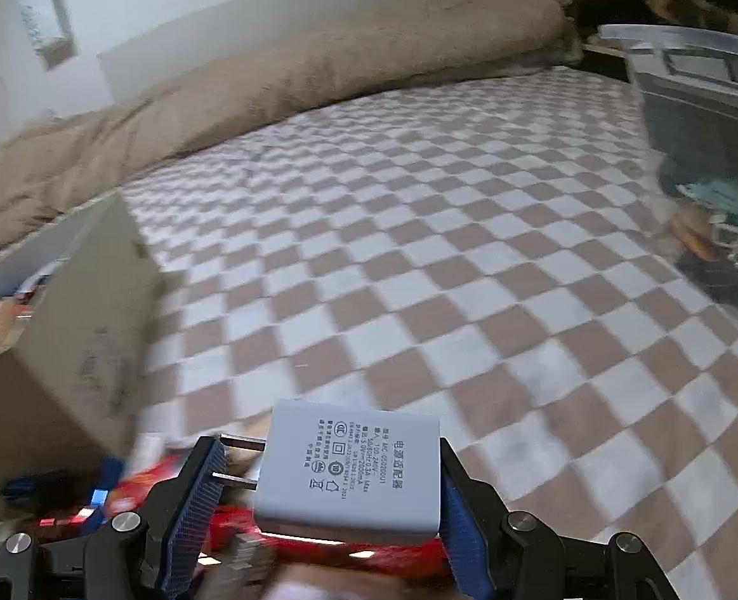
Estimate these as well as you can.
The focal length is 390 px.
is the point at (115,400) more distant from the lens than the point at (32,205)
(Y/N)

N

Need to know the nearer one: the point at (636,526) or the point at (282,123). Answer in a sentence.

The nearer one is the point at (636,526).

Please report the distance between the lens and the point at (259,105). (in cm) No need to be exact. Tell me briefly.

Roughly 83 cm from the viewpoint.

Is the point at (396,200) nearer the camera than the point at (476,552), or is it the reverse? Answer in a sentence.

That would be the point at (476,552).

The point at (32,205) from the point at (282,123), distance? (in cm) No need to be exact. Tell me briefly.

Somewhere around 72 cm.

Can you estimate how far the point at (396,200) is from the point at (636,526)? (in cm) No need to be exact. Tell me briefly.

approx 37 cm

